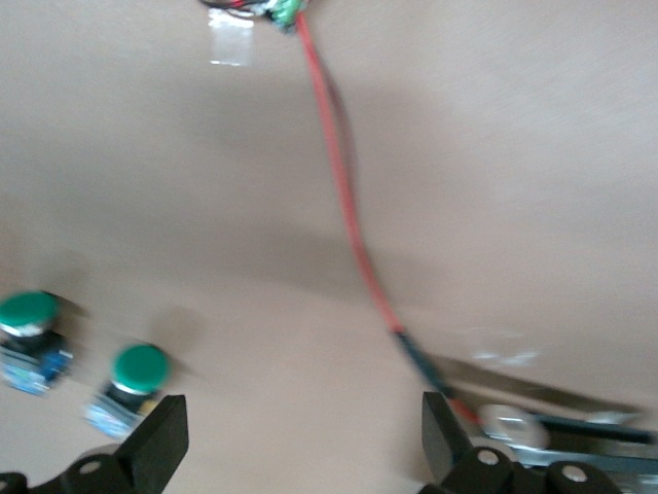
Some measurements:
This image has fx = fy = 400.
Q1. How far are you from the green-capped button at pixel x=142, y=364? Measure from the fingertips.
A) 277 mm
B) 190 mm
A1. B)

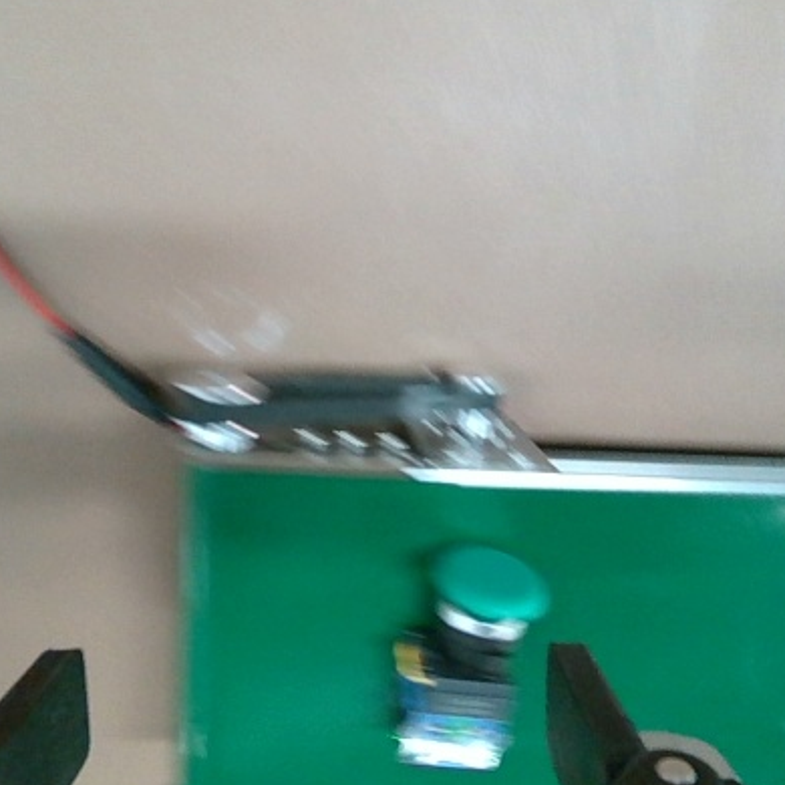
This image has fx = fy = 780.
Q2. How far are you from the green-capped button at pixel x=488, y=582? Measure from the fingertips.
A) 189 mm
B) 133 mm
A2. B)

